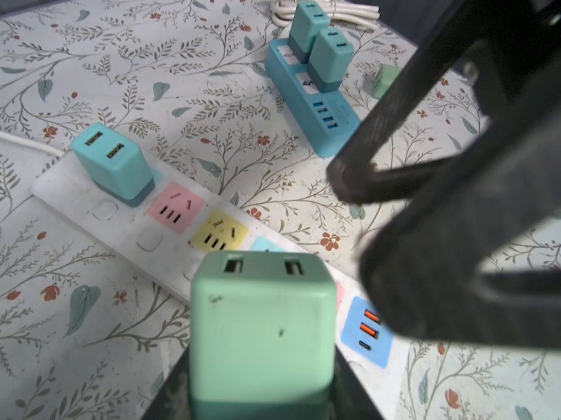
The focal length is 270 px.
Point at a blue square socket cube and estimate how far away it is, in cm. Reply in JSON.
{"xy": [310, 18], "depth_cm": 28.6}
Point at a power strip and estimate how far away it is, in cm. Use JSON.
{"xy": [165, 243], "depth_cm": 19.8}
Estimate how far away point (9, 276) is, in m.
0.200
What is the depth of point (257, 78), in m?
0.344
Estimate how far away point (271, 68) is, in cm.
34.1
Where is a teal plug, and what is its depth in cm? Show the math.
Pixel: (263, 297)
Endpoints: (190, 342), (334, 346)
Size in pixels = √((334 − 190)² + (346 − 342)²) = 144 px
Physical size ≈ 3.8 cm
Distance from the camera = focal length × physical size ÷ size in pixels = 270 × 3.8 ÷ 144 = 7.1 cm
